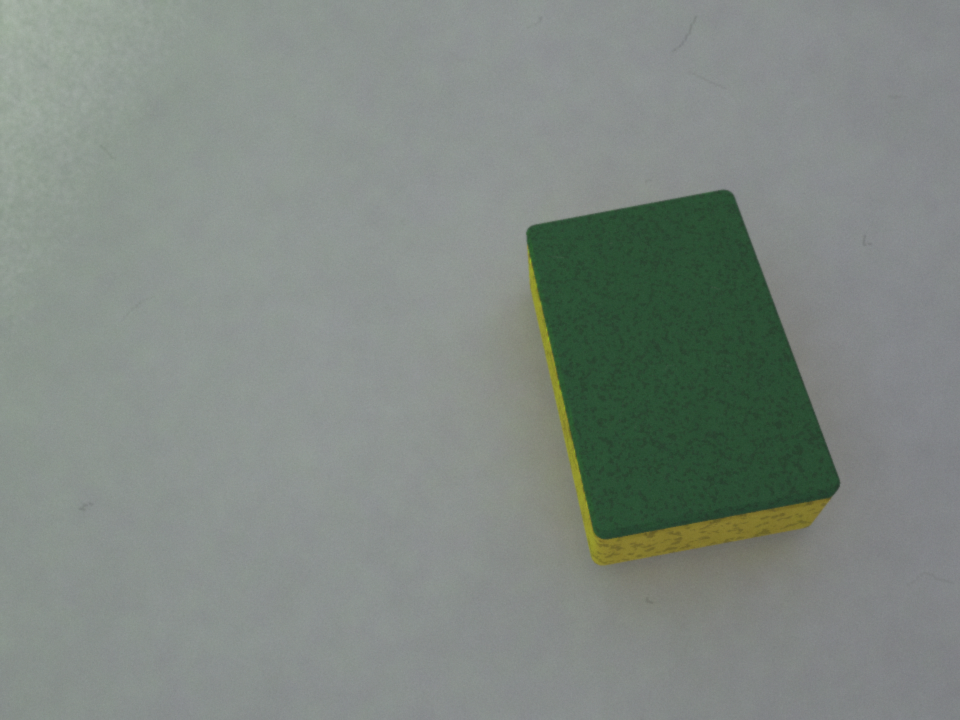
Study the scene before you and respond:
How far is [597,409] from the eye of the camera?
0.829ft

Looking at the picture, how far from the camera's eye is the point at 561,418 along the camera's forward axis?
0.915 feet

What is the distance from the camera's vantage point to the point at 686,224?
0.278m

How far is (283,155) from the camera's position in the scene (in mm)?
348

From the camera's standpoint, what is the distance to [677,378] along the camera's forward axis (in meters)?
0.255

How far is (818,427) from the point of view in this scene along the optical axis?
0.804ft

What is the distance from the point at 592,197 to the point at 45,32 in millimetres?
247

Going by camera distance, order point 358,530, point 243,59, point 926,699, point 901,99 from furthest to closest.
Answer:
point 243,59
point 901,99
point 358,530
point 926,699

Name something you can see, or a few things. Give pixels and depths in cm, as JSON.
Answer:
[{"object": "sponge", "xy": [674, 380], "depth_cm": 25.5}]

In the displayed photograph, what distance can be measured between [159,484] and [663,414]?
158 mm

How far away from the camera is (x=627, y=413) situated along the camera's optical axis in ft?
0.825

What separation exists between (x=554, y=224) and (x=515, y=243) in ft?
0.129

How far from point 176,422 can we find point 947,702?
0.785 feet

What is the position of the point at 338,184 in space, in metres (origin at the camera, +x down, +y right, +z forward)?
(-0.065, -0.052, 0.339)

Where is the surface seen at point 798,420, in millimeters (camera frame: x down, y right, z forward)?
(16, 85, 246)

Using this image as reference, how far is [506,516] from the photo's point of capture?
0.903 feet

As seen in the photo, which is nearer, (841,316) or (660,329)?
(660,329)

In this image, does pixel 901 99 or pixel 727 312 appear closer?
pixel 727 312
